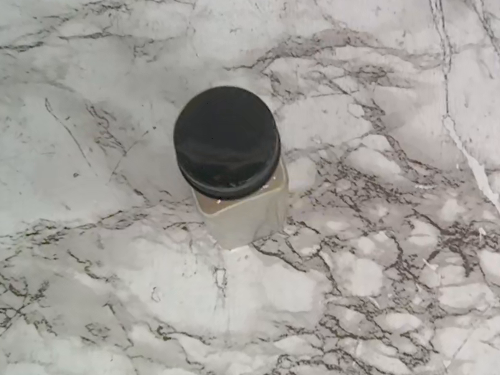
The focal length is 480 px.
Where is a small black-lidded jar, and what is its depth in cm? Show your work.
Pixel: (227, 146)
Edge pixels: (188, 183), (281, 144)
Size in pixels = sqrt((281 - 188)**2 + (183 - 144)**2) = 101 px
Physical size ~ 3.9 cm
Distance from the camera = focal length * physical size / size in pixels = 480 * 3.9 / 101 = 18.5 cm
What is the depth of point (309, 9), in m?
0.330
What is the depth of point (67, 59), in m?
0.311
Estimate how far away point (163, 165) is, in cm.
29.5
